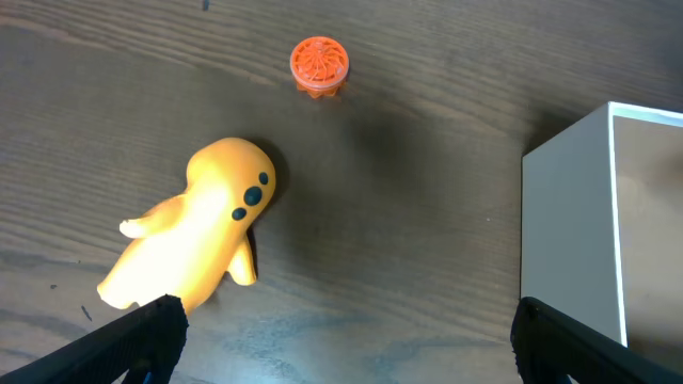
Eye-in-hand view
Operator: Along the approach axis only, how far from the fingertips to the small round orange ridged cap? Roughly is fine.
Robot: About 25 centimetres
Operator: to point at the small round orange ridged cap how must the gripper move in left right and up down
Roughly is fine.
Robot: Left by 2 centimetres; up by 4 centimetres
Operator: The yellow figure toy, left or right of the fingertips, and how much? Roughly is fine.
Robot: Left by 10 centimetres
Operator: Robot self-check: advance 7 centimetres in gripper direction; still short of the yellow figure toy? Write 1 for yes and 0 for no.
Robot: 1
